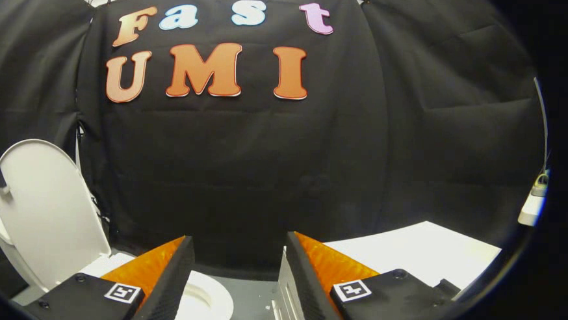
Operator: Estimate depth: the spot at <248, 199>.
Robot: 103.7cm
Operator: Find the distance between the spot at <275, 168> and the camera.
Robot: 102.1cm
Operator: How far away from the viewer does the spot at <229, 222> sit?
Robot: 105.6cm
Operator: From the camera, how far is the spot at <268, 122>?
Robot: 98.6cm
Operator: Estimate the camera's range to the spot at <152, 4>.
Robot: 79.8cm
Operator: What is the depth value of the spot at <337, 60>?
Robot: 100.3cm
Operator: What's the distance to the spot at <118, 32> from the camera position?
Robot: 78.6cm
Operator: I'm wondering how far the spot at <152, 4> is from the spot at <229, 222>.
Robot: 164.0cm
